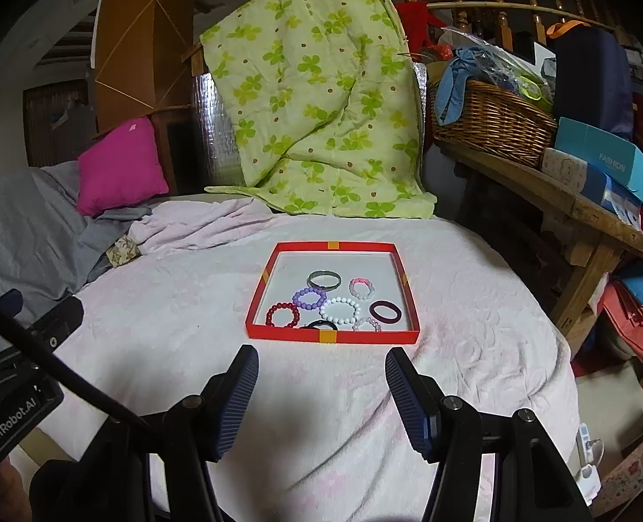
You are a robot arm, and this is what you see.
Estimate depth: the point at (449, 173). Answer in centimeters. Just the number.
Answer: 106.8
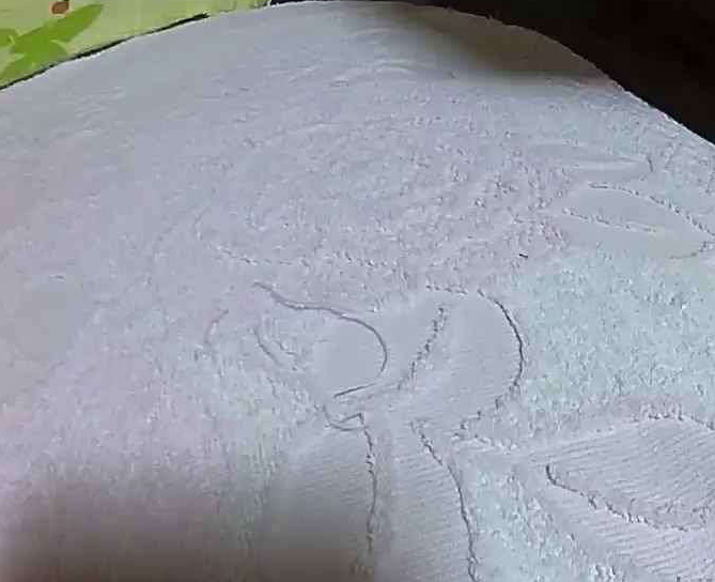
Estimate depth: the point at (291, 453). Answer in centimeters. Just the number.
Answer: 13.3
